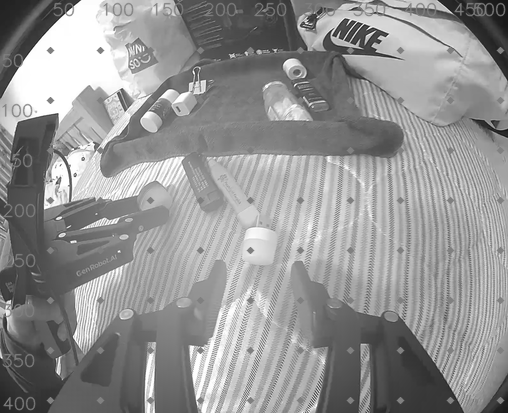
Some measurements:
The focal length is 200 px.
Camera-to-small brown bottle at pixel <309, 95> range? around 0.20 m
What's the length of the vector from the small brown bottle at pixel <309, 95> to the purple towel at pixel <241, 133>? around 0.11 m
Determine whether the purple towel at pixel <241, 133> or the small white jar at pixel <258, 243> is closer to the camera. the small white jar
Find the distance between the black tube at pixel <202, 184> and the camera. around 0.18 m
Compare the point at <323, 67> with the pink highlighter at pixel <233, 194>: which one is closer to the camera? the pink highlighter at pixel <233, 194>
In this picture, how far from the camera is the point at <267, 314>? around 0.13 m
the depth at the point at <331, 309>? around 0.07 m
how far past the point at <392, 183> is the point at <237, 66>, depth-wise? around 0.12 m
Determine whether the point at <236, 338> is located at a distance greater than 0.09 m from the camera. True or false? true
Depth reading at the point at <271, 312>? around 0.13 m
